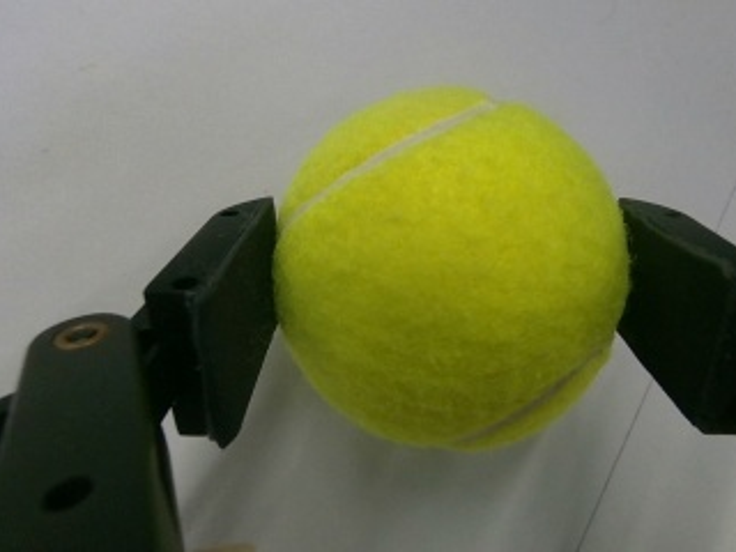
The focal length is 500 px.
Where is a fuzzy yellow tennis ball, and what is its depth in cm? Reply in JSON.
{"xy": [449, 272], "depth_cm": 7.4}
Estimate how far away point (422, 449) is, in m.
0.114
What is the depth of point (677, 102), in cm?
17.9
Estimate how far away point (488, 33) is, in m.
0.172
